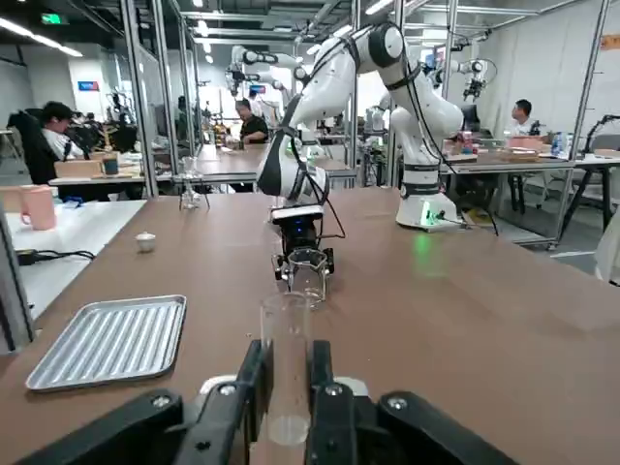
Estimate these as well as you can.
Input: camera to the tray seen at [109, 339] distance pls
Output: The camera is 24.9 inches from the tray seen at [109, 339].
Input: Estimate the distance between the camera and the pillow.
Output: I can't tell, because I don't see any pillow.
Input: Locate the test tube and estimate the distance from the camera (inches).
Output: [287, 361], 5.4 inches
